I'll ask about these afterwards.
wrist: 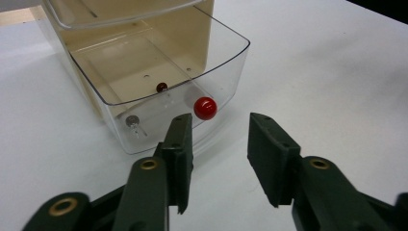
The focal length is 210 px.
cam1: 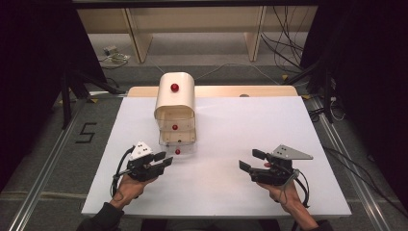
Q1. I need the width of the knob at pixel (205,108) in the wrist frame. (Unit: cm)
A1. 1.7 cm.

